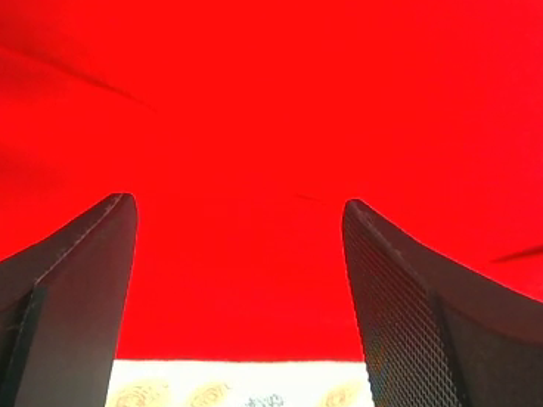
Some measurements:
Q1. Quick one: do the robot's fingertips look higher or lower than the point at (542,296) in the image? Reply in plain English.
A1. In the image, the robot's fingertips appear higher than the point at (542,296).

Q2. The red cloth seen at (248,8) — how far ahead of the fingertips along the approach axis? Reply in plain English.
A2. Along the gripper's pointing direction, the red cloth seen at (248,8) lies ahead of the fingertips by 8 cm.

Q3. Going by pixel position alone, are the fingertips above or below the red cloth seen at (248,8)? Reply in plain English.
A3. In the photo, the fingertips are below the red cloth seen at (248,8).

